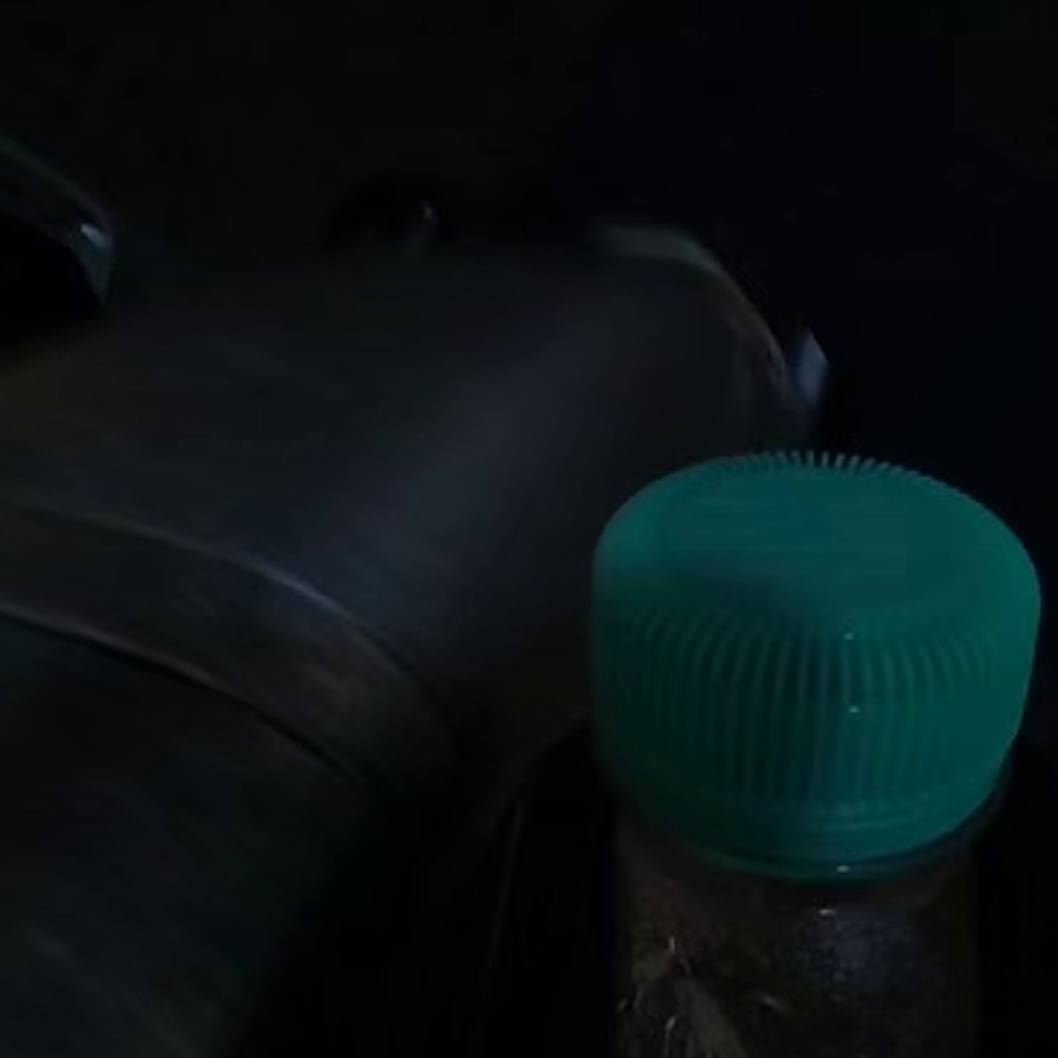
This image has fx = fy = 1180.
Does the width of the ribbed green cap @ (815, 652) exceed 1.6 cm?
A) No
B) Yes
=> B) Yes
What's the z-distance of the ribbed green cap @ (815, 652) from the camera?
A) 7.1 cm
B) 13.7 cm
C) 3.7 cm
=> A) 7.1 cm
